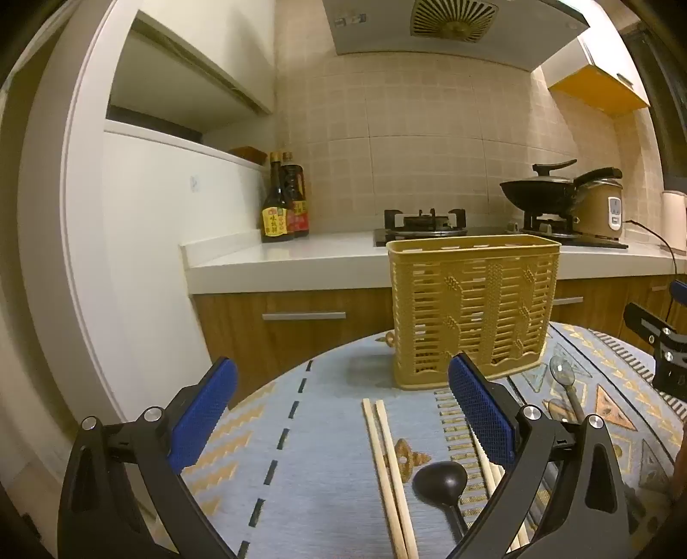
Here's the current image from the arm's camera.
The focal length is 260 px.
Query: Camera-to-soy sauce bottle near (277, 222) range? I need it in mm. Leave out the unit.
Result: 727
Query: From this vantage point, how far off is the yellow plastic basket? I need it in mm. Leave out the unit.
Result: 222
